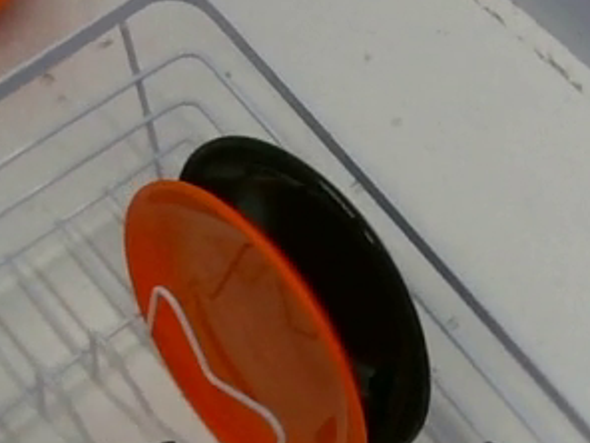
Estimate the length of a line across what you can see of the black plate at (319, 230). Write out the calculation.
Actual span ~ 13.0 cm
Edges: (231, 135), (424, 419)
Span in pixels = sqrt((424 - 231)**2 + (419 - 135)**2) = 343 px
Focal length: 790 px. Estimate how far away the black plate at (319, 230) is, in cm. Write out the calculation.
Distance = focal length * actual span / span in pixels = 790 * 13.0 / 343 = 29.9 cm
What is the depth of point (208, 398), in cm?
36.2
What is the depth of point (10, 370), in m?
0.385
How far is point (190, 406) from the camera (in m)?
0.389
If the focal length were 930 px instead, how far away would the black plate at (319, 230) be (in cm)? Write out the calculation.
Distance = focal length * actual span / span in pixels = 930 * 13.0 / 343 = 35.2 cm
